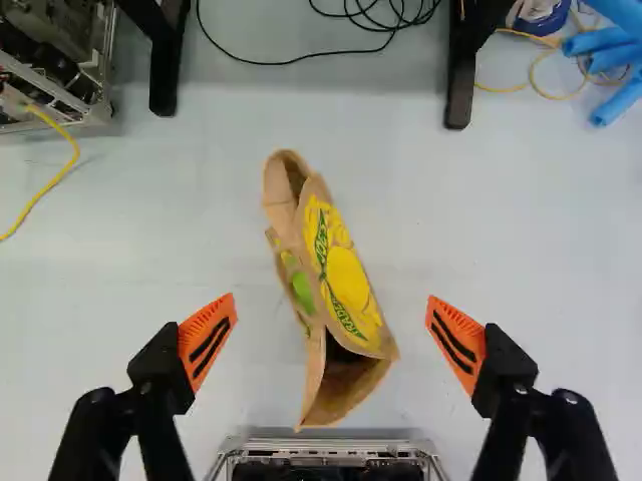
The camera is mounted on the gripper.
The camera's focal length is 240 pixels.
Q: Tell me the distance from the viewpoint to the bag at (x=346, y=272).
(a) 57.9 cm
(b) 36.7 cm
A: (a)
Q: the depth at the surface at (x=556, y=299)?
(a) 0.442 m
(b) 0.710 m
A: (b)
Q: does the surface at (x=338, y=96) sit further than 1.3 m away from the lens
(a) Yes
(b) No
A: (b)
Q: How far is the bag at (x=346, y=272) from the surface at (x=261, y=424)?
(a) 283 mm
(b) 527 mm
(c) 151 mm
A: (b)
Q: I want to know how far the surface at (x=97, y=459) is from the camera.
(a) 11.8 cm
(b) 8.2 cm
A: (b)
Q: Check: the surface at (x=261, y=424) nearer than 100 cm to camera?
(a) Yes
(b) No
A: (a)
